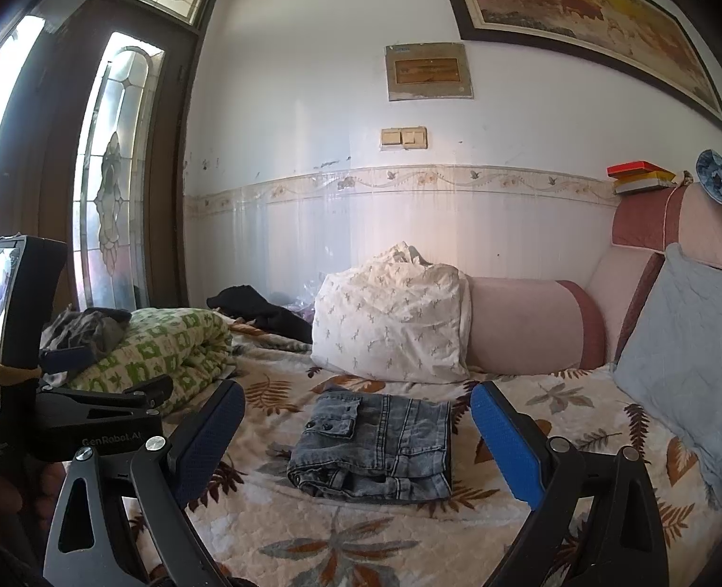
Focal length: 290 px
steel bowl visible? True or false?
false
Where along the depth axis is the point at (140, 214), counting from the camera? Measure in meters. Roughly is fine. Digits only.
0.95
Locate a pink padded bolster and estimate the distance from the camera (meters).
(532, 320), 0.67 meters
